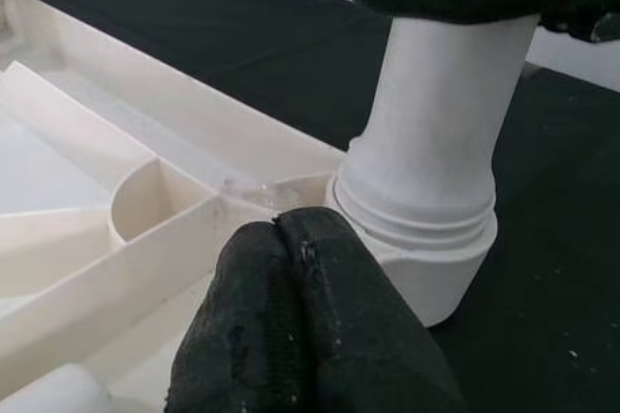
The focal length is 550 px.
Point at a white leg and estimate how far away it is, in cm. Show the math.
Location: (414, 181)
Opposite edges: (352, 145), (491, 172)
Apparent span = √((491 − 352)² + (172 − 145)²) = 142 px
True span ≈ 4.1 cm
Depth = focal length × true span ÷ apparent span = 550 × 4.1 ÷ 142 = 15.9 cm
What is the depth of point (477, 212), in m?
0.162
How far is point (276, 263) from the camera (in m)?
0.075
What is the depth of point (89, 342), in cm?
15.5
